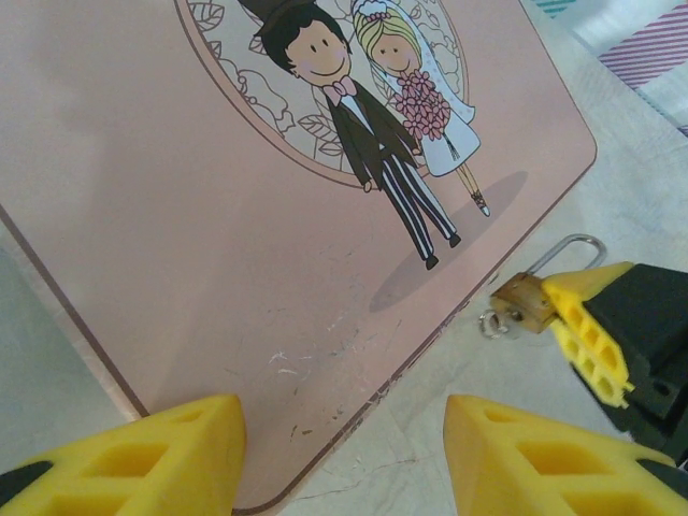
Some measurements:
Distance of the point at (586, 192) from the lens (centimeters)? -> 38.3 centimeters.
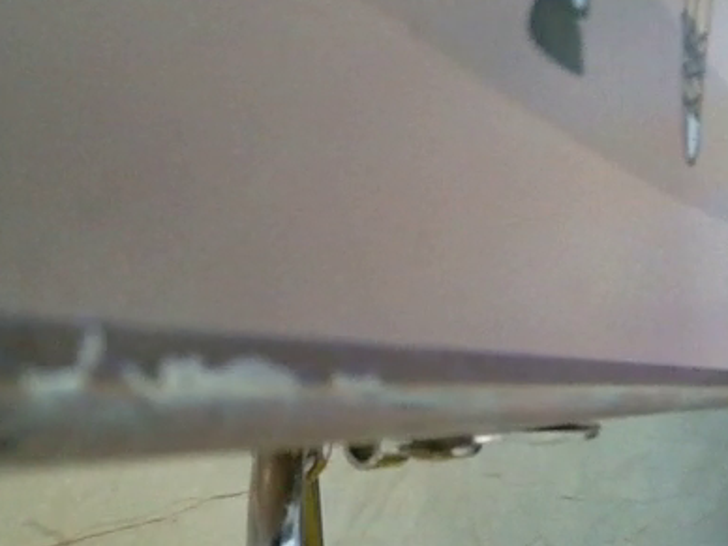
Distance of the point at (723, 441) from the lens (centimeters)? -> 40.9 centimeters.
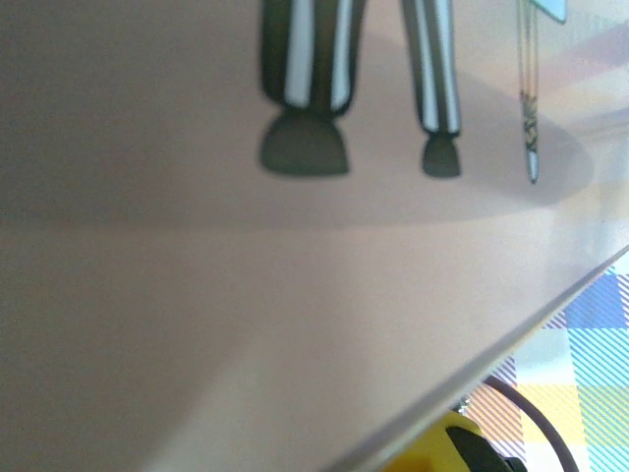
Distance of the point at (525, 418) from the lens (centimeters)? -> 60.6 centimeters.
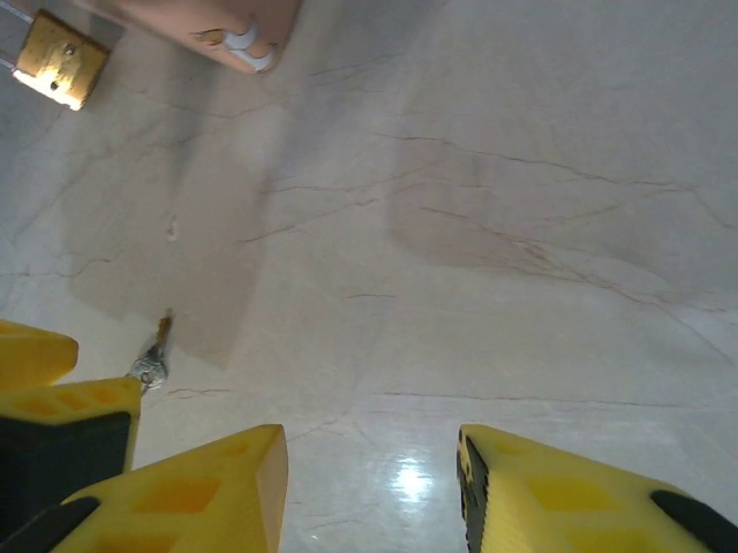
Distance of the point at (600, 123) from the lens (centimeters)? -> 14.3 centimeters.
